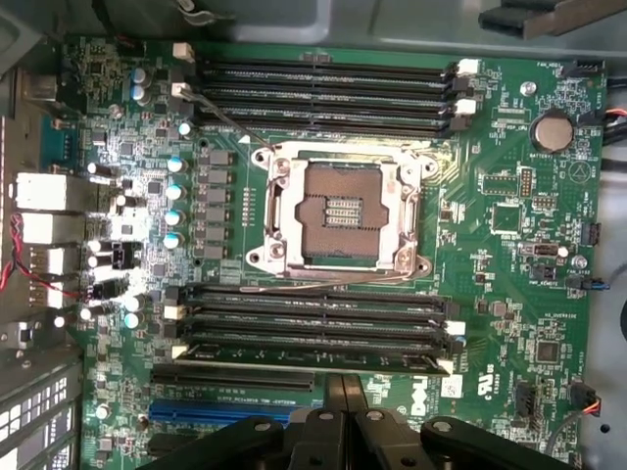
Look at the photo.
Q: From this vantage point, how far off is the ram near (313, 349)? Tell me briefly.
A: 21.3 cm, roughly.
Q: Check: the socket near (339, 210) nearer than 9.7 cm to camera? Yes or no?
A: no
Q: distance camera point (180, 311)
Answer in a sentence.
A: I'd estimate 20.2 cm.
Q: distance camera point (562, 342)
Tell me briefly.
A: Roughly 21.7 cm from the viewpoint.
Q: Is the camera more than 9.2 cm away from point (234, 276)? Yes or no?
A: yes
